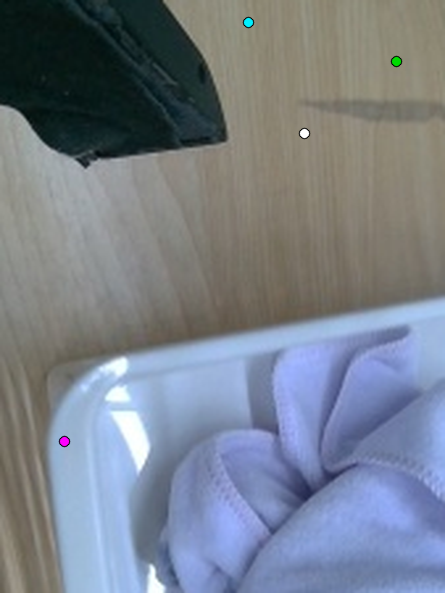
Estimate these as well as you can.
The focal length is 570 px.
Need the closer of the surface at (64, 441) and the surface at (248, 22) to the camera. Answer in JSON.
{"value": "surface at (64, 441)"}
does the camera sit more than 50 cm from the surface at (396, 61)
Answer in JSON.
{"value": false}
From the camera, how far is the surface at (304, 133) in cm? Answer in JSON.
{"value_cm": 24.5}
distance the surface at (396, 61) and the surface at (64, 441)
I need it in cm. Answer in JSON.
{"value_cm": 22.9}
